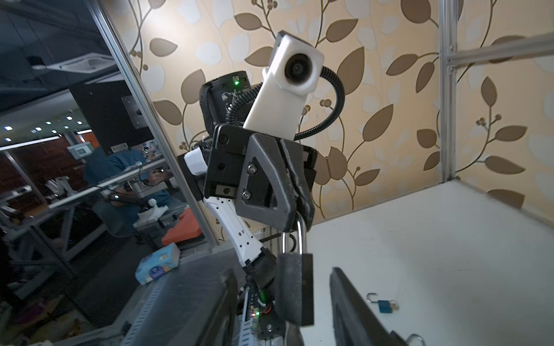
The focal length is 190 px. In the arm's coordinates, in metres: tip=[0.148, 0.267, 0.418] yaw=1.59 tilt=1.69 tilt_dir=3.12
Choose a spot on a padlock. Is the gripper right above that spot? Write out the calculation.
Padlock: at (295, 287)
Where the gripper would land: (285, 290)
Offset right in the image ≈ 0.006 m
Offset up in the image ≈ -0.002 m
Image right, in the arm's axes = (cos(yaw), sin(yaw)) = (cos(1.59), sin(1.59)) = (-0.019, 1.000)
Image up, in the arm's axes = (-sin(yaw), cos(yaw)) = (-1.000, -0.019)
Move = offset right * image right + offset up * image up = 0.006 * (-0.019, 1.000) + (-0.002) * (-1.000, -0.019) = (0.002, 0.006) m
New position = tip + move = (0.148, 0.267) + (0.002, 0.006) = (0.150, 0.273) m
Length of the move = sqrt(0.002^2 + 0.006^2) = 0.006 m
Lined up (within 0.02 m)? 0.006 < 0.02, so yes
